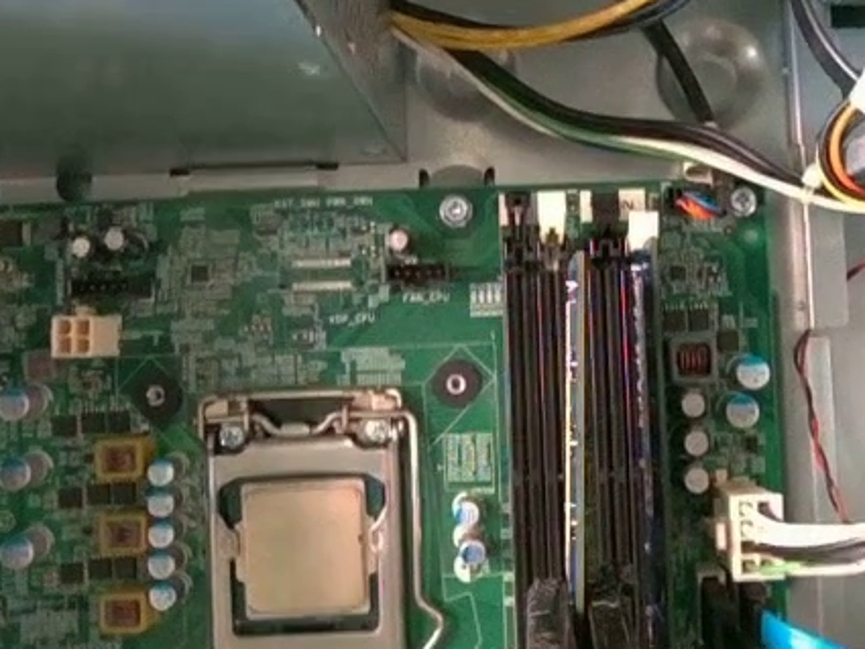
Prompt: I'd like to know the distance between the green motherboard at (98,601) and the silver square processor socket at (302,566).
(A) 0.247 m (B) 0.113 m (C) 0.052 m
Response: (C)

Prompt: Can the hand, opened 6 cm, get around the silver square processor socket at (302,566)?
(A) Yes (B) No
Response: (A)

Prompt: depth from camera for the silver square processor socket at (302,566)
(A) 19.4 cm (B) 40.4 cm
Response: (A)

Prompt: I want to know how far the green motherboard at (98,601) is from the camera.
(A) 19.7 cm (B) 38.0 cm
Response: (A)

